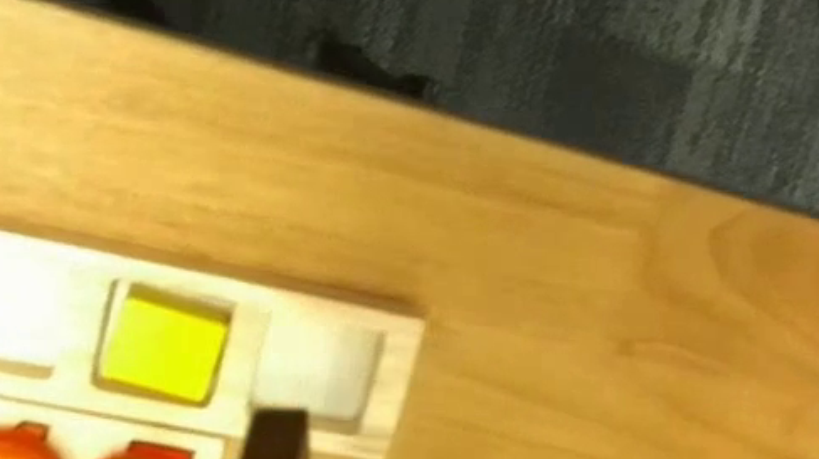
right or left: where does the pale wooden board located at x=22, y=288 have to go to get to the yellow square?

right

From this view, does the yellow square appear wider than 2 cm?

yes

